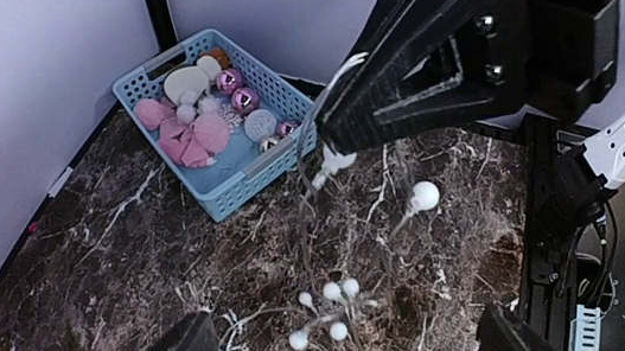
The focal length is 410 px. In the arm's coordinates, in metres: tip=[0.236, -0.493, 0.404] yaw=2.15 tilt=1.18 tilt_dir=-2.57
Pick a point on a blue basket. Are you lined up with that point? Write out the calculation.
Blue basket: at (223, 186)
Spot straight below the gripper: below the image
Offset right in the image ≈ -0.139 m
Offset up in the image ≈ 0.242 m
Image right, in the arm's axes = (cos(yaw), sin(yaw)) = (cos(2.15), sin(2.15)) = (-0.547, 0.837)
Image up, in the arm's axes = (-sin(yaw), cos(yaw)) = (-0.837, -0.547)
Move = offset right × image right + offset up × image up = -0.139 × (-0.547, 0.837) + 0.242 × (-0.837, -0.547) = (-0.127, -0.249) m
Goal = tip + move = (0.236, -0.493) + (-0.127, -0.249) = (0.109, -0.742) m
Distance to move = √((-0.127)² + (-0.249)²) = 0.280 m
Lined up (within 0.02 m)? 0.280 ≥ 0.02, so no
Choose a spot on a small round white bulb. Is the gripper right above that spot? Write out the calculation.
Small round white bulb: at (339, 330)
Spot straight below the gripper: below the image
Offset right in the image ≈ 0.002 m
Offset up in the image ≈ 0.093 m
Image right, in the arm's axes = (cos(yaw), sin(yaw)) = (cos(2.15), sin(2.15)) = (-0.547, 0.837)
Image up, in the arm's axes = (-sin(yaw), cos(yaw)) = (-0.837, -0.547)
Move = offset right × image right + offset up × image up = 0.002 × (-0.547, 0.837) + 0.093 × (-0.837, -0.547) = (-0.079, -0.049) m
Goal = tip + move = (0.236, -0.493) + (-0.079, -0.049) = (0.157, -0.542) m
Distance to move = √((-0.079)² + (-0.049)²) = 0.093 m
Lined up (within 0.02 m)? 0.093 ≥ 0.02, so no
